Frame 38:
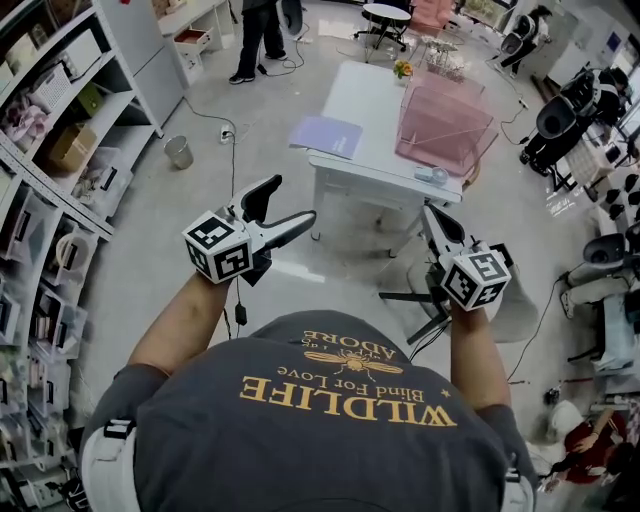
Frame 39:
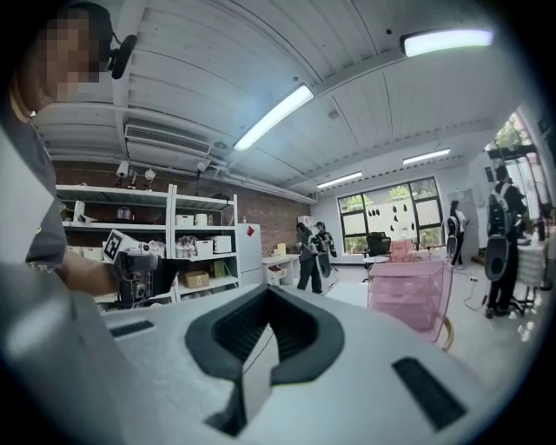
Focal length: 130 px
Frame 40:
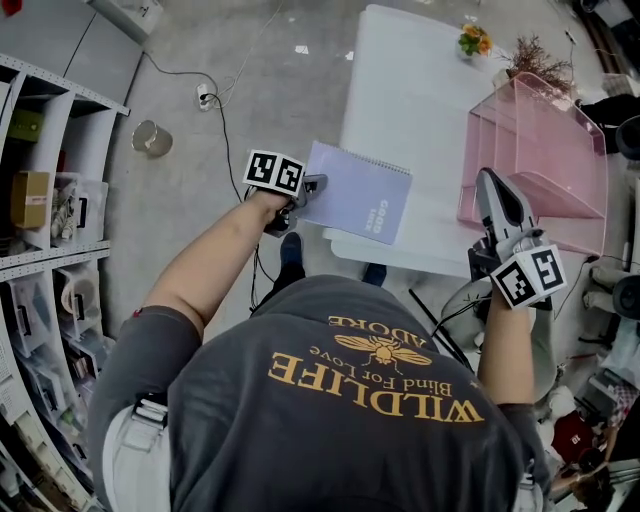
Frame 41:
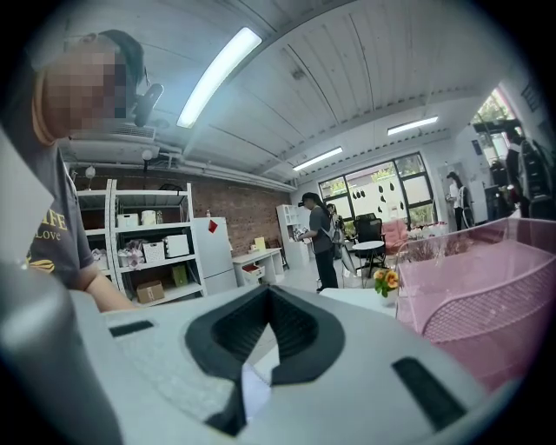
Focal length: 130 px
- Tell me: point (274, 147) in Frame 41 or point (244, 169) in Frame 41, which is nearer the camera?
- Point (274, 147) in Frame 41.
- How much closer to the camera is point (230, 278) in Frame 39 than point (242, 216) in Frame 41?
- 3.9 ft.
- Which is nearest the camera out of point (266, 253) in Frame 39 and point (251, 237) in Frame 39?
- Point (251, 237) in Frame 39.
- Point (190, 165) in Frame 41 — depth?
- Approximately 6.6 ft.
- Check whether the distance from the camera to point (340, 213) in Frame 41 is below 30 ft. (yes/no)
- Yes.
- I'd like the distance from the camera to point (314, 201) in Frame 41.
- Approximately 6.0 ft.
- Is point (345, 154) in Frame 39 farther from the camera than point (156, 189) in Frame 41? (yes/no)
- Yes.
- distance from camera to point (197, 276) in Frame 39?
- Approximately 5.2 ft.
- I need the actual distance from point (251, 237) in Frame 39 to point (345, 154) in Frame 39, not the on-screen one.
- Approximately 8.9 ft.
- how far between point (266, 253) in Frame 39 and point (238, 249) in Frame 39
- Approximately 4.9 ft.
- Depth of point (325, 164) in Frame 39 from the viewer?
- Approximately 9.9 ft.
